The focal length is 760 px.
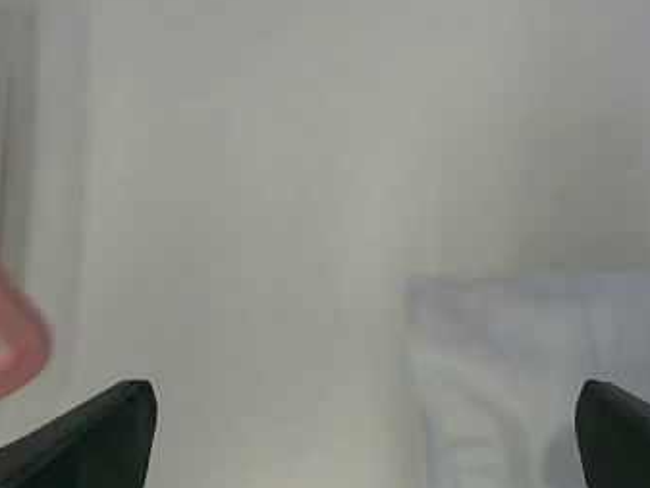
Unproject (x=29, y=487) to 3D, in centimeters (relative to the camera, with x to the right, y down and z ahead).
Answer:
(-3.8, 3.1, 9.7)

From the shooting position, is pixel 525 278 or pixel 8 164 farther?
pixel 8 164

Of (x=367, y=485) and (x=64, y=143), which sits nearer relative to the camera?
(x=367, y=485)

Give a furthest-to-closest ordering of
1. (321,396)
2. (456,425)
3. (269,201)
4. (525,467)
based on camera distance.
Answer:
(269,201) → (321,396) → (456,425) → (525,467)

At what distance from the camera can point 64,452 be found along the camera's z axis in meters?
0.11

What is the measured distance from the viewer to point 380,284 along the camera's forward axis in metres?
0.50

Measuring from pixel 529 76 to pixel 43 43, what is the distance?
40.1cm

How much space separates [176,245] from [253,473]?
174 millimetres

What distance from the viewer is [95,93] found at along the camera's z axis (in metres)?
0.62

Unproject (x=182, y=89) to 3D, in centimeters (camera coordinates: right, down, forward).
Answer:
(-10.9, -11.8, 59.9)

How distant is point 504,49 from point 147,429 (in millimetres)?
446

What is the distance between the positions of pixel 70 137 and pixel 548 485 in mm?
444

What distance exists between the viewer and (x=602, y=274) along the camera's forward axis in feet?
1.50

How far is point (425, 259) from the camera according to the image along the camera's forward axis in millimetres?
498

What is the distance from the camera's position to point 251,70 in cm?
58.5

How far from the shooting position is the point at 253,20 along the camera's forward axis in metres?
0.60

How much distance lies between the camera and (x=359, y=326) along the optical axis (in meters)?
0.50

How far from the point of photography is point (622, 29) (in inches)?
19.99

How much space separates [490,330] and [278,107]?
9.06 inches

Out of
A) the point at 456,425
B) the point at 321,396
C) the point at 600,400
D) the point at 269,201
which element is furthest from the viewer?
the point at 269,201

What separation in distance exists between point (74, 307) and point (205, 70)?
0.20m

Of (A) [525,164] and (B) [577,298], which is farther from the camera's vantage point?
(A) [525,164]

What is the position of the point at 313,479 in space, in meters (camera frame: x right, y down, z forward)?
(-0.007, 0.151, 0.475)
